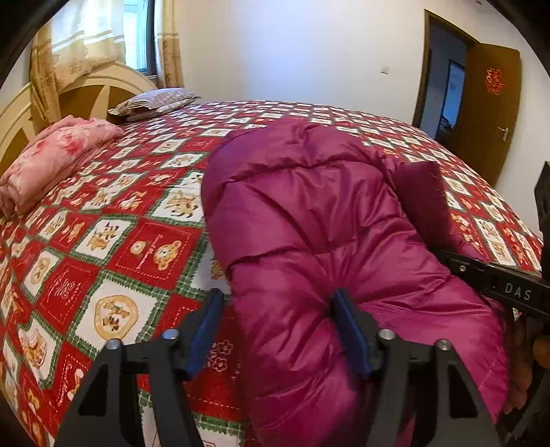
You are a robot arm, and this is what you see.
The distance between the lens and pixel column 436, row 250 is 14.3 centimeters.
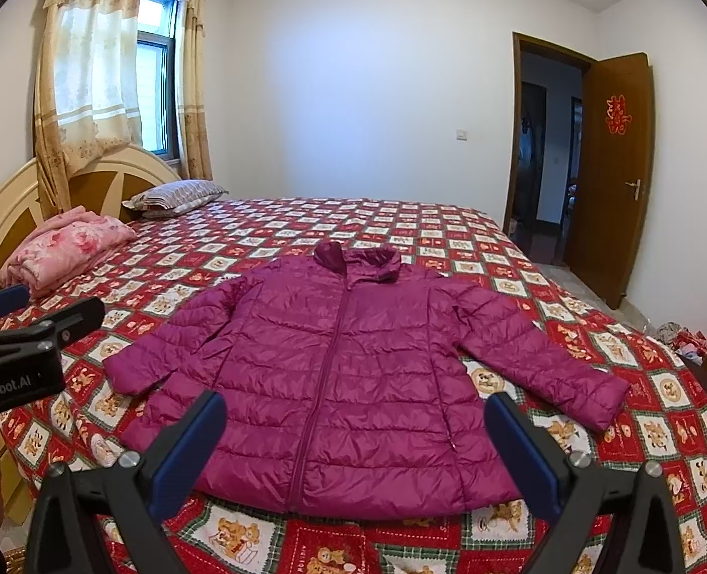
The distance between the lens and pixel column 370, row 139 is 230.9 centimeters.
